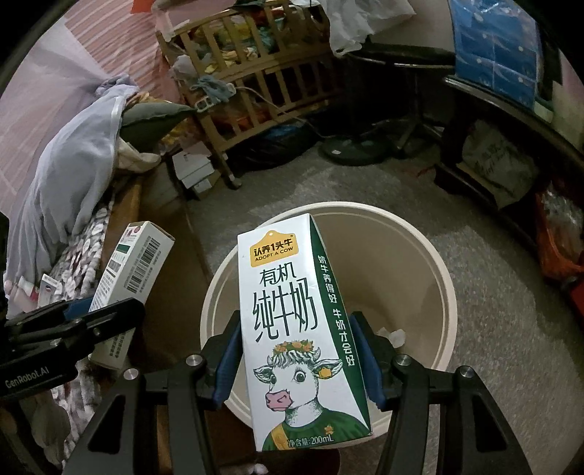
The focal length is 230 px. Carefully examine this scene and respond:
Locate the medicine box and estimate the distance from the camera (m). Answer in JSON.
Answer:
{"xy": [133, 270], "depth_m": 0.120}

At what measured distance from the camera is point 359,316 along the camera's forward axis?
0.10m

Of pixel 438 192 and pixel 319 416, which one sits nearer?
pixel 319 416

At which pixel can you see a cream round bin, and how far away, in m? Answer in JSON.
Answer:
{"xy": [447, 292], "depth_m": 0.174}

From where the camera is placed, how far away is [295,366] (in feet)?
0.28

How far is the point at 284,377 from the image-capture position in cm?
8.3

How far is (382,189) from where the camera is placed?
2.566 feet

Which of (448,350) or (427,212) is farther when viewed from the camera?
(427,212)

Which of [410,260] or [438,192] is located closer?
[410,260]

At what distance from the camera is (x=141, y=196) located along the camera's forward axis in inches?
13.50

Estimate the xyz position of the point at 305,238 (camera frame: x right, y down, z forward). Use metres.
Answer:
(0.006, -0.011, 0.118)

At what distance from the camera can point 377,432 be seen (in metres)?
0.13

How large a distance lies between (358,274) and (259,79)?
0.88 metres

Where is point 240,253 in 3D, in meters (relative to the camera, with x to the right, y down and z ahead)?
(-0.030, -0.003, 0.124)

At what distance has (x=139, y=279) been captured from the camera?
12.3cm

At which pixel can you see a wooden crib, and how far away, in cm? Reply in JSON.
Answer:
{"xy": [263, 73], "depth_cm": 69.9}

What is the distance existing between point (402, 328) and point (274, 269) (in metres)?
0.30

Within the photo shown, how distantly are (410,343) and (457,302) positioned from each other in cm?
33.7

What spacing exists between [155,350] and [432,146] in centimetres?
126.3

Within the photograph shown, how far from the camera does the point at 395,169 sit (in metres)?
0.83
